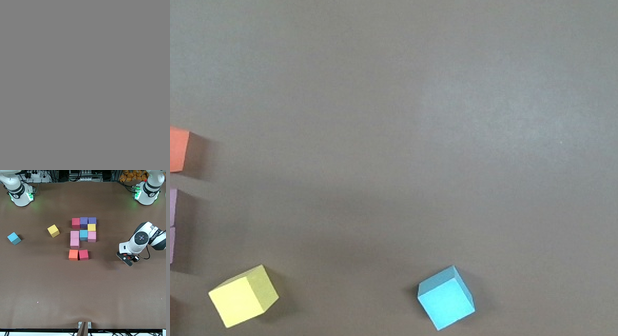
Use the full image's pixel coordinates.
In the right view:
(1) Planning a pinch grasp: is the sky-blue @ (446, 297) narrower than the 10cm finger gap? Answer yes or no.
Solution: yes
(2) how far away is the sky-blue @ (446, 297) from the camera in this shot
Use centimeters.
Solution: 57.5cm
